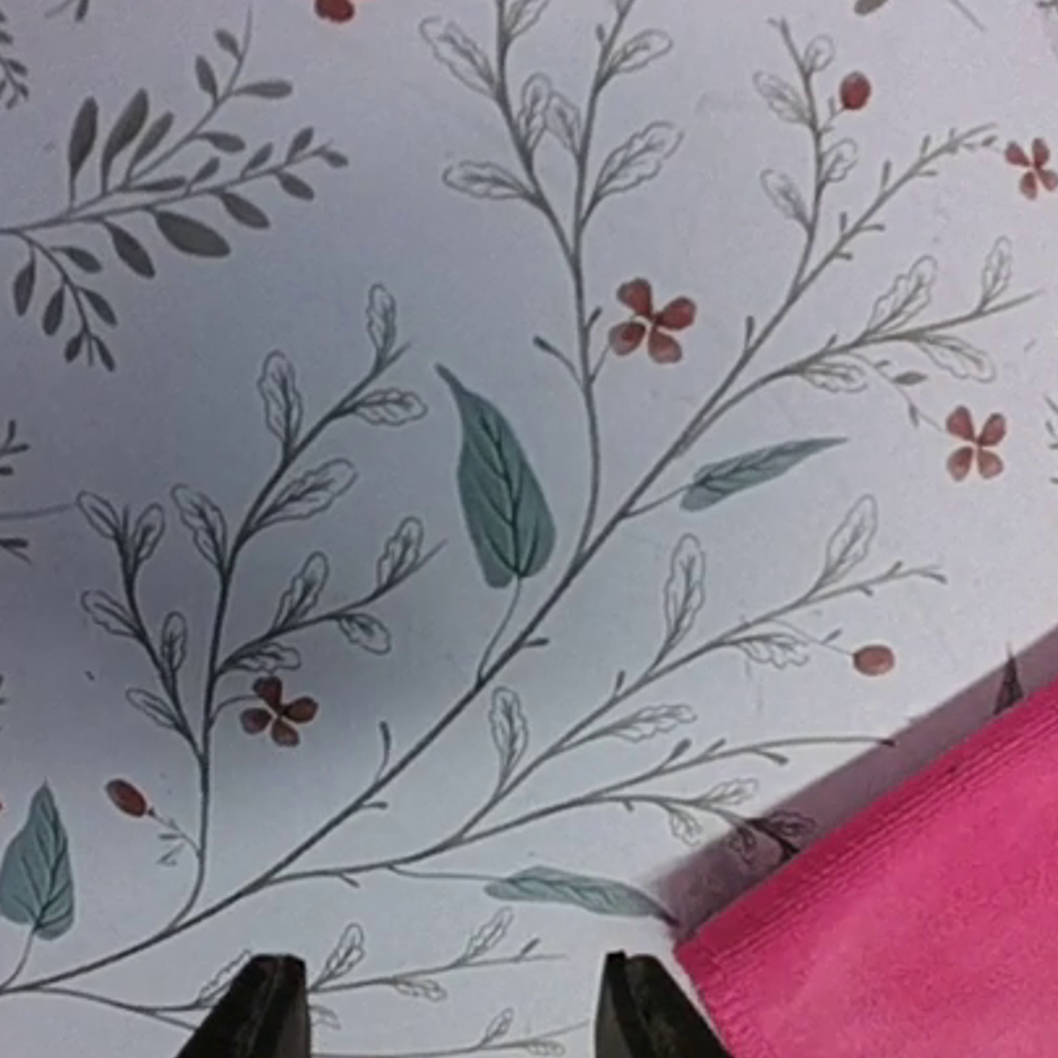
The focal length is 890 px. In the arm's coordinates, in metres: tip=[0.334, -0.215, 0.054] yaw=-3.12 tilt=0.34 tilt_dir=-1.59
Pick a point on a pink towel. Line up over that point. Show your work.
Pink towel: at (967, 993)
Where the gripper would land: (451, 820)
Error right in the picture ≈ 0.102 m
Error up in the picture ≈ -0.043 m
Picture right, in the arm's axes = (cos(yaw), sin(yaw)) = (cos(-3.12), sin(-3.12)) = (-1.000, -0.022)
Picture up, in the arm's axes = (-sin(yaw), cos(yaw)) = (0.022, -1.000)
Move = error right · picture right + error up · picture up = 0.102 · (-1.000, -0.022) + (-0.043) · (0.022, -1.000) = (-0.103, 0.041) m
Target = tip + move = (0.334, -0.215) + (-0.103, 0.041) = (0.231, -0.174) m
Distance to move = √((-0.103)² + 0.041²) = 0.111 m
Lined up before the move (within 0.02 m)? 0.111 ≥ 0.02, so no
